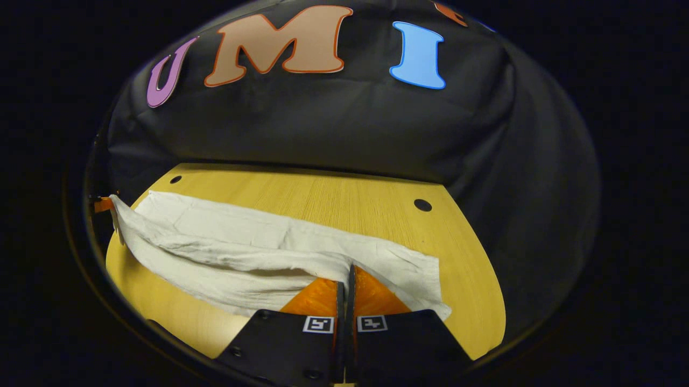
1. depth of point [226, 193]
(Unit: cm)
42.0 cm
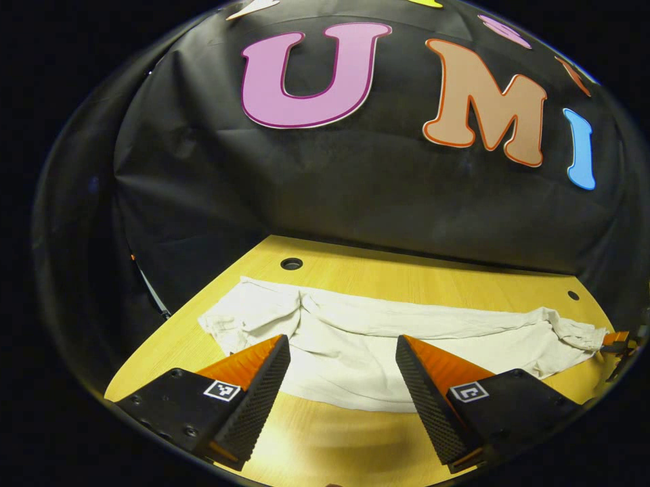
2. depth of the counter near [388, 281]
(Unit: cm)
45.6 cm
